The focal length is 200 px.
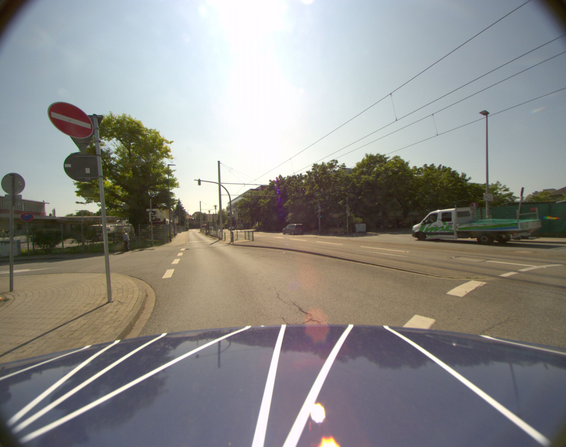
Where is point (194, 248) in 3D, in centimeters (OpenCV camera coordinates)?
(-762, 194, 1681)

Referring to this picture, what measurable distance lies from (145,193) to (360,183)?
2749cm

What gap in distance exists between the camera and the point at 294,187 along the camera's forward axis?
122ft

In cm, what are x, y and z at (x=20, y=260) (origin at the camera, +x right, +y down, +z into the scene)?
(-1660, 220, 1253)

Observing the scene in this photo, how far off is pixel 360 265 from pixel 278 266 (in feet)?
10.5

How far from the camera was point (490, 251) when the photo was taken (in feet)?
32.9

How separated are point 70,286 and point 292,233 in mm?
24239

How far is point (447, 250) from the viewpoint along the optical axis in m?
10.3

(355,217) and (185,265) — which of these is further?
(355,217)

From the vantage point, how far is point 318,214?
118ft

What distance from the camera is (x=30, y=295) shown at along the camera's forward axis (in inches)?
212

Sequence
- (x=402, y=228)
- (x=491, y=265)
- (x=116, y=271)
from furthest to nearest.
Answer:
1. (x=402, y=228)
2. (x=116, y=271)
3. (x=491, y=265)

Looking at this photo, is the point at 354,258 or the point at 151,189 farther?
the point at 151,189

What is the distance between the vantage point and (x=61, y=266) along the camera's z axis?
10.6 m

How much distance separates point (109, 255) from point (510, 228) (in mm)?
25359

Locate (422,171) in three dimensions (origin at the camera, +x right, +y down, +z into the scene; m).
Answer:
(22.56, -8.90, 32.49)

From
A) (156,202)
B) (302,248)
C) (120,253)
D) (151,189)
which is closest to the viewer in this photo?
(302,248)

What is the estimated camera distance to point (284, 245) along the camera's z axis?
15.0 meters

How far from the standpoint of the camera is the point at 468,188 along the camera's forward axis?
1451 inches

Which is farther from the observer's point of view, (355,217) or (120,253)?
(355,217)

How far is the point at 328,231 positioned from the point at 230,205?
1506 centimetres

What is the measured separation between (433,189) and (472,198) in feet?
56.3

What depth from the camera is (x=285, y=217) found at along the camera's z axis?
45.7 metres
